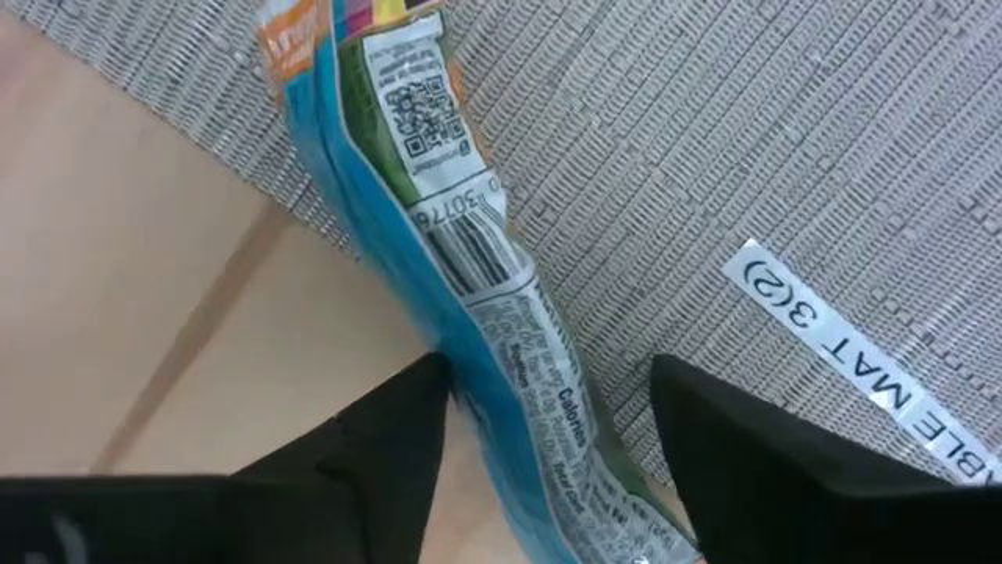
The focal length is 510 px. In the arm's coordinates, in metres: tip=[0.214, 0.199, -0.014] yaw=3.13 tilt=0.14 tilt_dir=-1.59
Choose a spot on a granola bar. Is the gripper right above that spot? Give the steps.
Granola bar: pixel (500, 320)
Spot straight below the gripper: (552, 371)
Gap right in the picture ≈ -0.011 m
Gap up in the picture ≈ 0.017 m
Picture right, in the arm's axes = (cos(yaw), sin(yaw)) = (cos(3.13), sin(3.13)) = (-1.000, 0.012)
Picture up, in the arm's axes = (-sin(yaw), cos(yaw)) = (-0.012, -1.000)
Move = gap right * picture right + gap up * picture up = -0.011 * (-1.000, 0.012) + 0.017 * (-0.012, -1.000) = (0.011, -0.017) m
New position = tip + move = (0.214, 0.199) + (0.011, -0.017) = (0.225, 0.182) m
Length of the move = sqrt(0.011^2 + (-0.017)^2) = 0.02025 m
Lined up (within 0.02 m)? 0.02025 >= 0.02, so no
